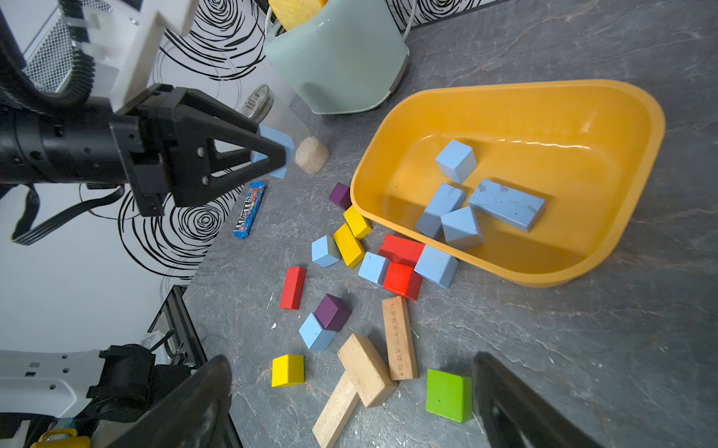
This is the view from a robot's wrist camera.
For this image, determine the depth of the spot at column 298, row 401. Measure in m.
~0.320 m
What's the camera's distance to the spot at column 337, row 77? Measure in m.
~0.406 m
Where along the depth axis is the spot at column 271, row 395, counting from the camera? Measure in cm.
~35.0 cm
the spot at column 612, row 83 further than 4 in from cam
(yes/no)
yes
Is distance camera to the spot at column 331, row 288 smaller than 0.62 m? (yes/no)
yes
